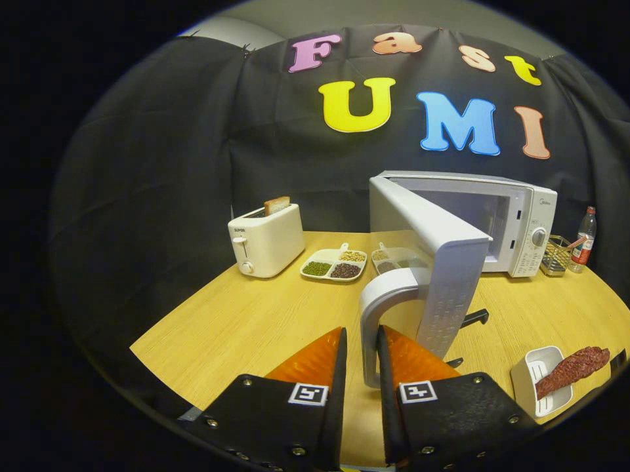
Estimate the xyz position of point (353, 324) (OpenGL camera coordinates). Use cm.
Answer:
(5.9, -17.3, -33.2)

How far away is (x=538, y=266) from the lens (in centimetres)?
27.7

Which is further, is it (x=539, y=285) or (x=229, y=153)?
(x=229, y=153)

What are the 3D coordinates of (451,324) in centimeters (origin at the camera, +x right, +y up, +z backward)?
(8.4, -6.6, -10.5)

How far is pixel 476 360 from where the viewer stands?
182 mm

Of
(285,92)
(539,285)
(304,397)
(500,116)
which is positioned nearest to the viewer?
(304,397)

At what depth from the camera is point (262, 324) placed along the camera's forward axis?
36.9 cm

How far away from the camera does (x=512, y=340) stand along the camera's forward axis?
0.594 ft

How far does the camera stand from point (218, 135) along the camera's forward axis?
2.665 feet

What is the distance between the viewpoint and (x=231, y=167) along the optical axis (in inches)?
36.63

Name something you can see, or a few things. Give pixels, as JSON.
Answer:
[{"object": "reddish sausage", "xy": [572, 370]}]

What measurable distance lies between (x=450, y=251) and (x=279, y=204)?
529 millimetres

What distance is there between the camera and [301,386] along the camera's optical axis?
6.9cm

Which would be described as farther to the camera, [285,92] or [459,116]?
[285,92]

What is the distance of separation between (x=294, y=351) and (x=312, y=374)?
0.247 m

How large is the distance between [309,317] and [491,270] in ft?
1.364

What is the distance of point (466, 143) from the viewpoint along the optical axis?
1.966 ft

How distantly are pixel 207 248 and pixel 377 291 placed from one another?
2.914ft
